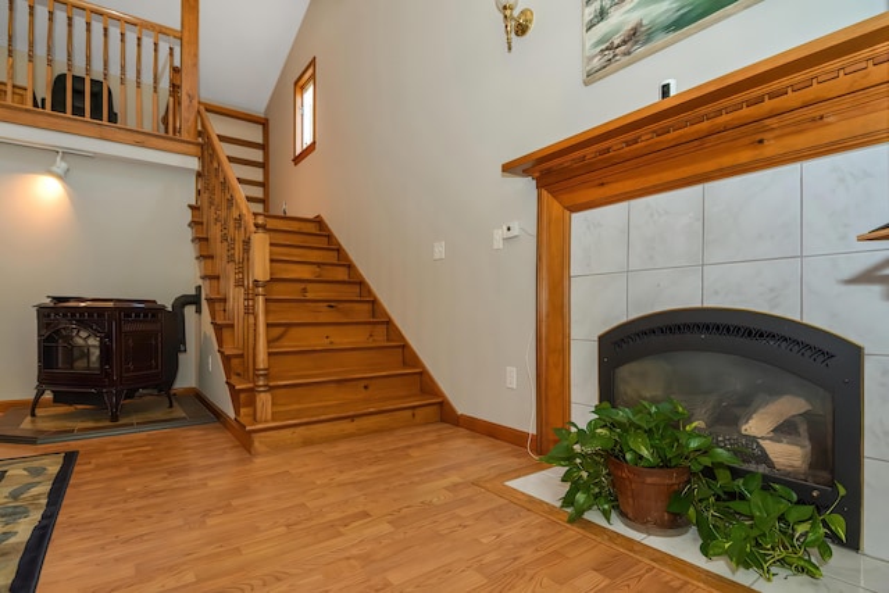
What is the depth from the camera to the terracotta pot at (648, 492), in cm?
151.4
